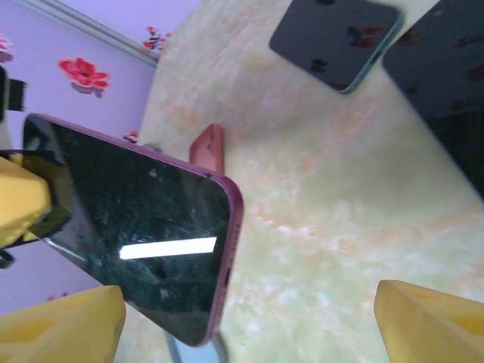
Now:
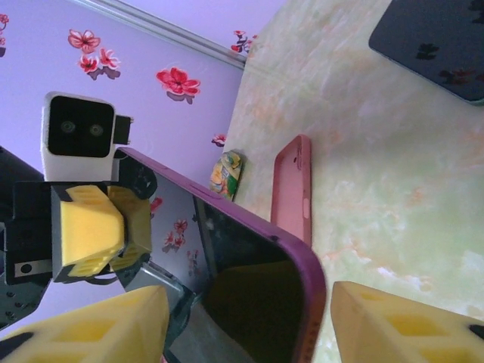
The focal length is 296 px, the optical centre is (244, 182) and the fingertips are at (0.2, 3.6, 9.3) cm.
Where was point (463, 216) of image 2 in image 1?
[336, 175]
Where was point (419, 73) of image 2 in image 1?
[307, 70]
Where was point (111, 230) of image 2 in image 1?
[34, 194]
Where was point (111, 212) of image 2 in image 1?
[30, 178]
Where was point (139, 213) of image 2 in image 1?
[60, 178]
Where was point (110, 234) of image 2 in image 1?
[33, 198]
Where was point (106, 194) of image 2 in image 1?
[13, 162]
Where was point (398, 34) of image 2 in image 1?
[291, 39]
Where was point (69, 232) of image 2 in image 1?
out of view
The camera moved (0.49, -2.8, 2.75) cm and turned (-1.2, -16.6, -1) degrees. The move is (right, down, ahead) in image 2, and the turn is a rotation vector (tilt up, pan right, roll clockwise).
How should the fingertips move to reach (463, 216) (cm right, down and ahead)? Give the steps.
In image 1: (336, 175)
Lens distortion: small
With the camera's turn undone = (336, 175) rotated by (1.2, 16.6, 1) degrees = (443, 170)
Disparity in y = 170 - 216 = -46 px
Pixels from centre = 170 - 182 = -12 px
Depth = (focal length * move down - pixels from centre * move ahead) / disparity = (296 * (-2.8) - (-12) * 2.75) / (-46) = (-828.8 - (-33)) / (-46) = -795.8 / (-46) = 17.3 cm
Right of the camera: about 13.1 cm
Down from the camera: about 2.1 cm
Offset = (right, down, depth) - fingertips = (13.1, 2.1, 17.3) - (0.2, 3.6, 9.3) = (12.9, -1.5, 8.0) cm
Between the fingers? no
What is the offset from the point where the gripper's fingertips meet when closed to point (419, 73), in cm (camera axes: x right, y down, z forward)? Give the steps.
In image 1: (307, 70)
Lens distortion: small
With the camera's turn undone = (307, 70) rotated by (1.2, 16.6, 1) degrees = (409, 51)
Disparity in y = 51 - 73 = -22 px
Pixels from centre = 51 - 182 = -131 px
Depth = (focal length * move down - pixels from centre * move ahead) / disparity = (296 * (-2.8) - (-131) * 2.75) / (-22) = (-828.8 - (-360.25)) / (-22) = -468.55 / (-22) = 21.3 cm
Right of the camera: about 12.8 cm
Down from the camera: about -7.9 cm
Offset = (right, down, depth) - fingertips = (12.8, -7.9, 21.3) - (0.2, 3.6, 9.3) = (12.6, -11.5, 12.0) cm
Between the fingers? no
